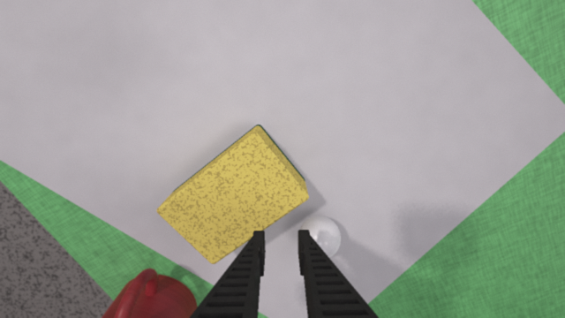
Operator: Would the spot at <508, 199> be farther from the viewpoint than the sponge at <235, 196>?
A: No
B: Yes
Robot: B
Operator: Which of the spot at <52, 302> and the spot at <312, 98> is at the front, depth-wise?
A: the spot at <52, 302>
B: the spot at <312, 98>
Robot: B
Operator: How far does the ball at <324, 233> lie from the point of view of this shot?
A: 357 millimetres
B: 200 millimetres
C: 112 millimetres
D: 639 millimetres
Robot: B
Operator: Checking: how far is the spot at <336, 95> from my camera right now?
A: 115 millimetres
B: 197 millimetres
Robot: B
